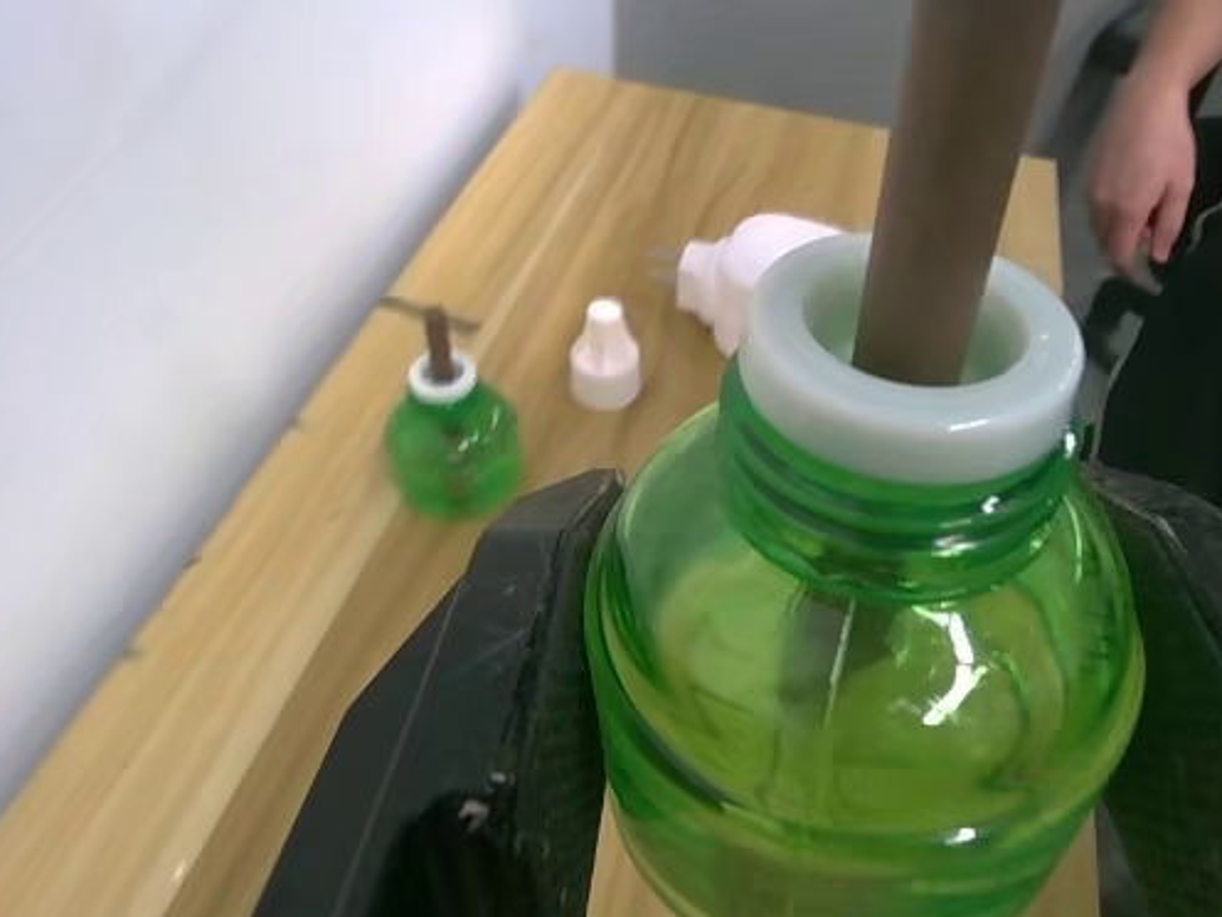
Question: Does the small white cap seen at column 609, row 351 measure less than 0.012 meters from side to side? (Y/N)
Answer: N

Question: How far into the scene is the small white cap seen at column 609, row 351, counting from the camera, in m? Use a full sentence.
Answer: The camera sees the small white cap seen at column 609, row 351 at a depth of 0.340 meters.

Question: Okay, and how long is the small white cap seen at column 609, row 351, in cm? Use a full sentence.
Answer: End to end, the small white cap seen at column 609, row 351 spans about 3.9 centimeters.

